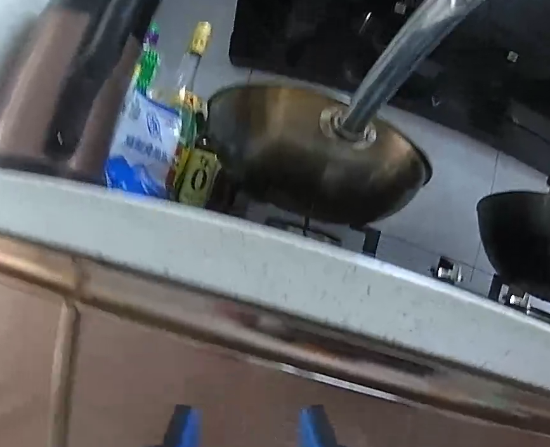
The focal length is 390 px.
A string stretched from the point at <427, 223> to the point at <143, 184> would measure 599 millimeters.
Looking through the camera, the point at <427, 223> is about 819 millimeters away.
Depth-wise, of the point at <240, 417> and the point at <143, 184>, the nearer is the point at <240, 417>.
